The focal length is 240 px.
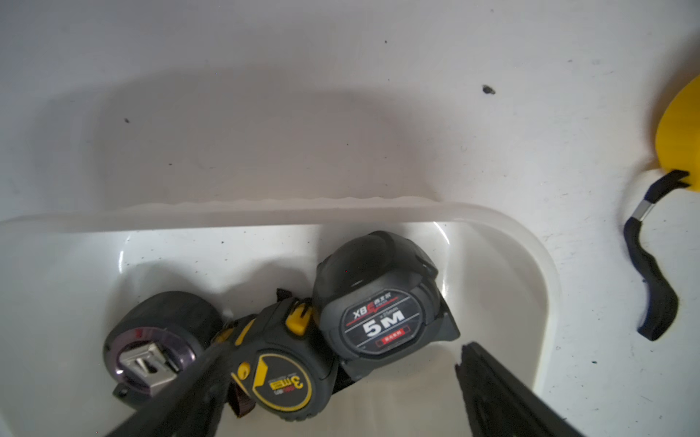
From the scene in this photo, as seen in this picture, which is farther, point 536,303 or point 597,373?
point 597,373

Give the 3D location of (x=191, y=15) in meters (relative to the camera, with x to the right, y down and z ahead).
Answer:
(-0.080, -0.096, 0.126)

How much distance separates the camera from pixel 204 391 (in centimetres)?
7.8

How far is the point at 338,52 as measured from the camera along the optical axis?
0.432 feet

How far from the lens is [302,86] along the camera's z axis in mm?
136

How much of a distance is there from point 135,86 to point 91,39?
0.028 meters

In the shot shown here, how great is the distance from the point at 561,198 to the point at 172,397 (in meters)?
0.212

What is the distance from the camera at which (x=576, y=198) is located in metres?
0.156

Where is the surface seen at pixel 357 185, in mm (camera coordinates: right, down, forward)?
(7, -16, 151)

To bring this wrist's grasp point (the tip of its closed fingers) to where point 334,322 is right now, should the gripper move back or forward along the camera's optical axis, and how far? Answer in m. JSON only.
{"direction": "forward", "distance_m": 0.026}

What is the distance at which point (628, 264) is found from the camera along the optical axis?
16.9cm

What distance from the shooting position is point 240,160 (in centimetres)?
14.6

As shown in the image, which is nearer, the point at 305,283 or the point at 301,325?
the point at 301,325

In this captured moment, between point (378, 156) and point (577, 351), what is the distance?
210 mm

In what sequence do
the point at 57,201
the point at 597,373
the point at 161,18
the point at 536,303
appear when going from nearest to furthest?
1. the point at 536,303
2. the point at 161,18
3. the point at 57,201
4. the point at 597,373

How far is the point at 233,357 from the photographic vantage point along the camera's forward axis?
0.133m

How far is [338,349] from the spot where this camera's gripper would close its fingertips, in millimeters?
35

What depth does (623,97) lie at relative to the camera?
14.0 centimetres

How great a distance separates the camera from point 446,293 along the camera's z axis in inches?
6.79

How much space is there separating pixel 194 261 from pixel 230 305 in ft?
0.120

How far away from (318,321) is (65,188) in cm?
17.0

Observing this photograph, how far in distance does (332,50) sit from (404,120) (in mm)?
53

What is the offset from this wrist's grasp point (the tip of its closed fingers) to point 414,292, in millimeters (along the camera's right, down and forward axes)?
(33, -15, 24)

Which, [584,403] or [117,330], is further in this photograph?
[584,403]

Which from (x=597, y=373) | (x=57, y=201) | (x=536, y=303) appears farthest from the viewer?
(x=597, y=373)

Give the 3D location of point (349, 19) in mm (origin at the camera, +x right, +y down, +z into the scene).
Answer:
(2, -95, 128)

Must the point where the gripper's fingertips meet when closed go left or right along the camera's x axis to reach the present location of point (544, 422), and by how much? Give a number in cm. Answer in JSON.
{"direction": "right", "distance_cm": 4.9}
